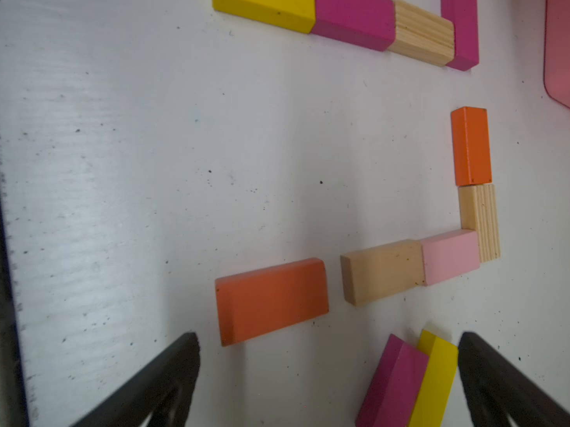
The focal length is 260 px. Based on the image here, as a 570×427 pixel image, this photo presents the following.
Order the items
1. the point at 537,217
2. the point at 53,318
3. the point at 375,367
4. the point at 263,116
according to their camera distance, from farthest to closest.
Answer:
the point at 537,217
the point at 375,367
the point at 263,116
the point at 53,318

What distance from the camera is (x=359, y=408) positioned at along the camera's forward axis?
0.178 m

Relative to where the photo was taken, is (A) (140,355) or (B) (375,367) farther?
(B) (375,367)

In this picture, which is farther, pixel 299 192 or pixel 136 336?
pixel 299 192

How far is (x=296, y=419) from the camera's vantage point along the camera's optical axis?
0.540 ft

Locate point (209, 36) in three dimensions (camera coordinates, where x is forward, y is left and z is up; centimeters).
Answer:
(15.0, 4.1, 9.3)

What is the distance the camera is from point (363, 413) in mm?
175

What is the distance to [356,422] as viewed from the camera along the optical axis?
0.176m

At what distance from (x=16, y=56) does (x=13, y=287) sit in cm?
9.1

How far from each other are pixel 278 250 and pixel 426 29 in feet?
0.640

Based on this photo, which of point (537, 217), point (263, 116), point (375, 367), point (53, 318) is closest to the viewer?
point (53, 318)

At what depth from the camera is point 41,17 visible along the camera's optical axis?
129mm

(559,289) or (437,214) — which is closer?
(437,214)

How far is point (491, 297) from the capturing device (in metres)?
0.225

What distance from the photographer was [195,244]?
148 mm

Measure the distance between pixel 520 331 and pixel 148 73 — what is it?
1.217 ft

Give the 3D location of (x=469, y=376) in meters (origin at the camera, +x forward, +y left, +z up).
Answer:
(0.087, -0.066, -0.054)

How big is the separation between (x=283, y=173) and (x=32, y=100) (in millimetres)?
115

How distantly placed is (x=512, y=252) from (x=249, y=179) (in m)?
0.270

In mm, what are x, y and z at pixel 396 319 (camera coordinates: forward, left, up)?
(188, -84, -74)

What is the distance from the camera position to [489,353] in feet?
0.253

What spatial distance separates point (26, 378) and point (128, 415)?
0.088 meters

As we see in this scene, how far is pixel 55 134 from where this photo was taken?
0.131 meters
